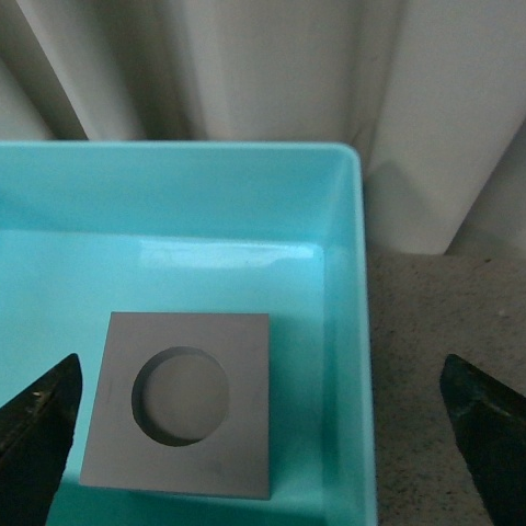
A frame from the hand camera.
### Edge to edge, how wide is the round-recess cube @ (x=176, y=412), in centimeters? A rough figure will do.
I'd say 9 centimeters.

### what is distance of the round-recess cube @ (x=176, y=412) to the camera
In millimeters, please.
Estimated at 227 millimeters.

